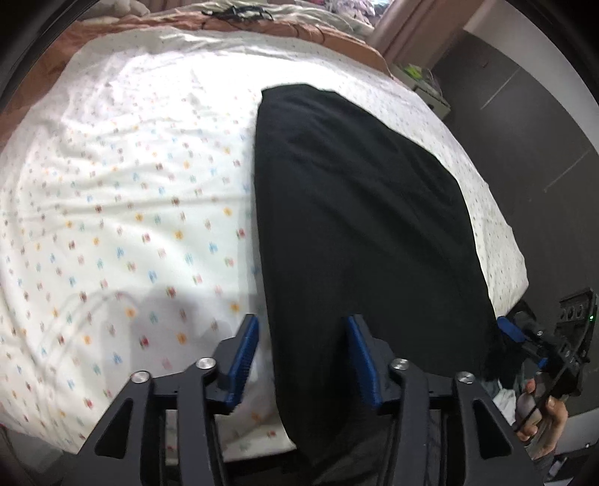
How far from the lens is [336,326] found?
0.141 meters

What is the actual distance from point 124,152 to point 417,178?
347 mm

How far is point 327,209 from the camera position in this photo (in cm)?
18.2

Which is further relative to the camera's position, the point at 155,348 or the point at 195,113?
the point at 195,113

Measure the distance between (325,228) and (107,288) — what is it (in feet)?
0.577

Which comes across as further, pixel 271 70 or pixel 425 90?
pixel 425 90

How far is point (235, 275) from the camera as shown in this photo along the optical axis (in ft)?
0.567

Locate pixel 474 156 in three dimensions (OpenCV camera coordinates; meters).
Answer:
(1.197, -0.713, 1.137)

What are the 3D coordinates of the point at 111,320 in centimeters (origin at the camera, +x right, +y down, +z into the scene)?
(-13.6, 4.4, 12.2)

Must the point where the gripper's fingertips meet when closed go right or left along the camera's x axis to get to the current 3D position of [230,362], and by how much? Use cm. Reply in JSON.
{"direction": "left", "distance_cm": 2.5}

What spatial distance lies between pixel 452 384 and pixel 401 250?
0.488 ft

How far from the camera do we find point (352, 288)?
0.161 metres

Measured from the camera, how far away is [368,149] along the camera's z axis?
0.770 feet

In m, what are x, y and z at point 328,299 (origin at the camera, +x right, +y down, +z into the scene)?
(0.018, 0.026, 0.149)

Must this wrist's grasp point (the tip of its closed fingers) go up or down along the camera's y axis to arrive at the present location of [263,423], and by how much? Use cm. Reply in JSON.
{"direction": "down", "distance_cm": 8.0}

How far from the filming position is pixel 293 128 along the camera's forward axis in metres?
0.220

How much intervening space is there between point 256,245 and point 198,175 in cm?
9.1

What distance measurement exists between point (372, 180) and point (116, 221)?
24.4cm

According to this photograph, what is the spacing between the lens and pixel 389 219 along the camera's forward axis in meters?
0.205

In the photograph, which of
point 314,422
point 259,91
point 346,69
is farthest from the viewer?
point 346,69

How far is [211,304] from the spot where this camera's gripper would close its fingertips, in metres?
0.070

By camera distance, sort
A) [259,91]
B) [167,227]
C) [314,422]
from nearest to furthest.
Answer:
[314,422]
[167,227]
[259,91]

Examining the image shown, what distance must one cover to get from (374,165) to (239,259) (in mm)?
171

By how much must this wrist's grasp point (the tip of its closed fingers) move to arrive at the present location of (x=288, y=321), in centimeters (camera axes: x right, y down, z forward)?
(-0.7, 0.1, 0.3)

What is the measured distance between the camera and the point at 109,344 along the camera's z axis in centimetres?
11.5

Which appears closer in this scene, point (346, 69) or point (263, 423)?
point (263, 423)

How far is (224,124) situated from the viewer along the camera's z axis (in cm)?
24.9
